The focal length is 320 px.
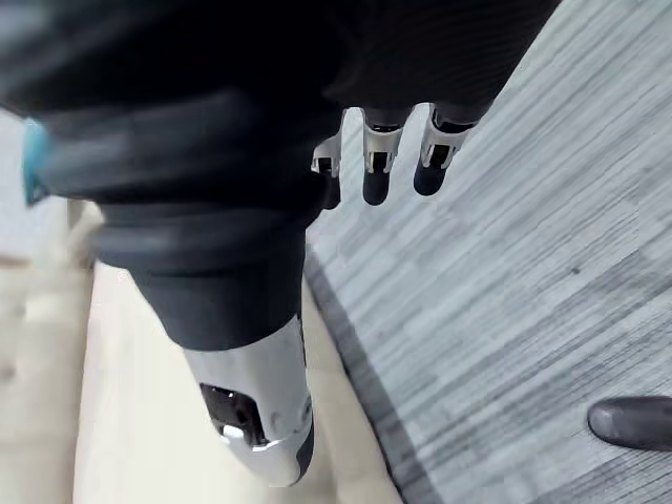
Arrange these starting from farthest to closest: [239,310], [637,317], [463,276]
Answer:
[463,276], [637,317], [239,310]

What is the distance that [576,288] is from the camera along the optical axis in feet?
1.745

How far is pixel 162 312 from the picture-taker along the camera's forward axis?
65 millimetres

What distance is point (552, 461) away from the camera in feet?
1.576

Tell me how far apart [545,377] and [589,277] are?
0.595 feet

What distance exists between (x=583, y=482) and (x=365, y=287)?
528mm

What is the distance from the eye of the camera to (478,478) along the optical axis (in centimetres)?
53.6

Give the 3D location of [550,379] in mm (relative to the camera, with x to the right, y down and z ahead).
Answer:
(364, 189, 517)

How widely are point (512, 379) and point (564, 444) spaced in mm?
111

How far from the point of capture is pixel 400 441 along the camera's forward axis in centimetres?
63.2

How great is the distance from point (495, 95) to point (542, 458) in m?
0.600

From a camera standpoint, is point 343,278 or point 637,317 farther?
point 343,278

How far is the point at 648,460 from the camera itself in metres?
0.410

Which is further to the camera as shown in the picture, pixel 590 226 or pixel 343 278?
pixel 343 278

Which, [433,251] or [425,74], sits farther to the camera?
[433,251]

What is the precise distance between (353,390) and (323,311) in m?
0.231

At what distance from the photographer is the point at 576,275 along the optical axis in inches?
21.15

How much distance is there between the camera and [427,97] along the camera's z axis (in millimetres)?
86

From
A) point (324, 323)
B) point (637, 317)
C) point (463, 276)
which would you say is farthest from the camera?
point (324, 323)

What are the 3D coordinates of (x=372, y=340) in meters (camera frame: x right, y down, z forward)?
(0.107, 0.183, 0.755)

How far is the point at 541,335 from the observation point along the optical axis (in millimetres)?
545

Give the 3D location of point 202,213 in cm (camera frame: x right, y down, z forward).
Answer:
(-2.1, -0.8, 5.3)

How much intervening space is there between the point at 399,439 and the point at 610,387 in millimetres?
365
